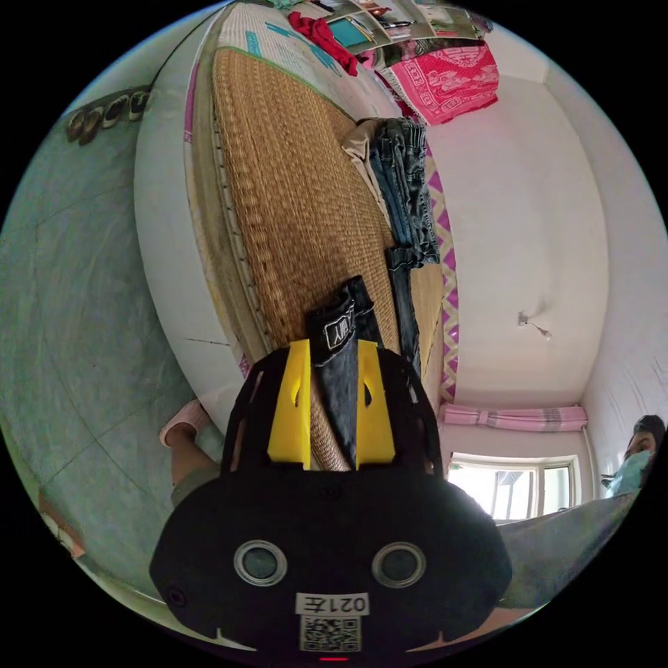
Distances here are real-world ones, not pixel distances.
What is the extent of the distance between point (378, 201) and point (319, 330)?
1.392 feet

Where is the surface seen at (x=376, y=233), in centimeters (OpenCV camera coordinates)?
(9.4, -24.6, 40.7)

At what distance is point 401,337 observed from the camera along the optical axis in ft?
1.734

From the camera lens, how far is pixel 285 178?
177 mm

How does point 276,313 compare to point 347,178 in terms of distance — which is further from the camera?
point 347,178

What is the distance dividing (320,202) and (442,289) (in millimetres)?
2256

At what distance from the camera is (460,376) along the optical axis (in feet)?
7.851

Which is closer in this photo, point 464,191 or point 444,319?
point 464,191

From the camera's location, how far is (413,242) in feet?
1.654

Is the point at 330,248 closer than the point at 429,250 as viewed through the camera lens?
Yes

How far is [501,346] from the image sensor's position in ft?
6.169

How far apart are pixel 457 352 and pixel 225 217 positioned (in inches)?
108.47

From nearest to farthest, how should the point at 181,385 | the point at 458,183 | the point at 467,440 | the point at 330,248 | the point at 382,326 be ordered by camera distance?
the point at 330,248 → the point at 382,326 → the point at 181,385 → the point at 458,183 → the point at 467,440

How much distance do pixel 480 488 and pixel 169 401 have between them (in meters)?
3.022

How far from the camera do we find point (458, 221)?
5.312 feet

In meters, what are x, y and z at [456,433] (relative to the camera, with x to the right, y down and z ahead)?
(1.653, 1.257, 2.184)

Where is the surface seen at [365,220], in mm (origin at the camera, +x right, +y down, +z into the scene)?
(63, -249, 363)

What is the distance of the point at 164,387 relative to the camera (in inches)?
24.54

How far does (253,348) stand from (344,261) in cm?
19.3

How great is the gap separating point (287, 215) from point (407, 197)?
384 mm

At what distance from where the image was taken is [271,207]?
16.4 cm

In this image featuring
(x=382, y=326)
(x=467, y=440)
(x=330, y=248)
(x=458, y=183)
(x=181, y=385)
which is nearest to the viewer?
(x=330, y=248)

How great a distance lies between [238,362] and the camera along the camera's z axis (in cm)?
18.2
